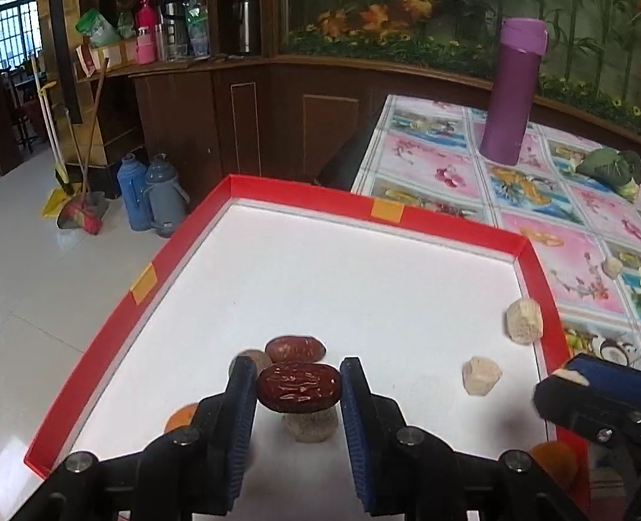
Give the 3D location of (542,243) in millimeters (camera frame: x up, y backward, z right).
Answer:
(19, -319, 226)

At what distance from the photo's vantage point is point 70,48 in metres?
1.28

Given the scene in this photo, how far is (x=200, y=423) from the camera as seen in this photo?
8.0 centimetres

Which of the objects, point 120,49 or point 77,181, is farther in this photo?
point 77,181

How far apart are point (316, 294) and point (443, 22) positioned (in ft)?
4.41

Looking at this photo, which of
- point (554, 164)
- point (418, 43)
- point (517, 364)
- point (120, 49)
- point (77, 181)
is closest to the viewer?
point (517, 364)

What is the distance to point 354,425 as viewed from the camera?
86 millimetres

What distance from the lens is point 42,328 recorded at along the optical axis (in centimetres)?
109.3

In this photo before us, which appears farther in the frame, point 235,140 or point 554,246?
point 235,140

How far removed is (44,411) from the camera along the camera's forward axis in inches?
33.06

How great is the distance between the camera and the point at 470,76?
1.17m

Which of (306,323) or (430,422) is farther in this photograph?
(306,323)

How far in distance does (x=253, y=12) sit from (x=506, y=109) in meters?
1.28

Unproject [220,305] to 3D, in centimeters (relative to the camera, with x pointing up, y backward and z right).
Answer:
(-2.8, -21.7, -6.1)

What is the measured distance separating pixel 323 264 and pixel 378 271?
0.130ft

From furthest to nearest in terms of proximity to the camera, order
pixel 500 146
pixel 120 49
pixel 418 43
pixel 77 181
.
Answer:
pixel 77 181 > pixel 120 49 > pixel 418 43 > pixel 500 146

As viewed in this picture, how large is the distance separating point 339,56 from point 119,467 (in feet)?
4.76

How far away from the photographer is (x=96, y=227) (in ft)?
5.15

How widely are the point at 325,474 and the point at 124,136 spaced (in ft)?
6.86

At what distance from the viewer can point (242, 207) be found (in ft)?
0.99

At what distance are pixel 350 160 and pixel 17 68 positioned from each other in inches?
169.06

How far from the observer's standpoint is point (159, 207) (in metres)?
1.47

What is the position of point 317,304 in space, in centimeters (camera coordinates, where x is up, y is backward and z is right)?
(-2.8, -22.5, -0.2)
